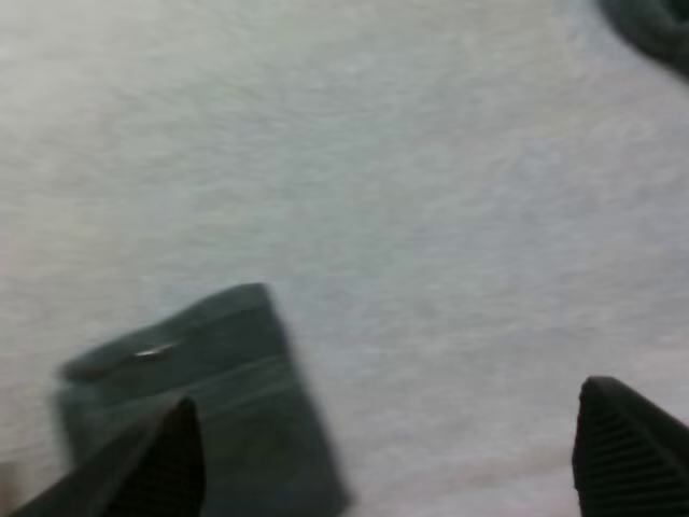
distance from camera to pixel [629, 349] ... 0.430 m
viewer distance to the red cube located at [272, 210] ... No red cube visible
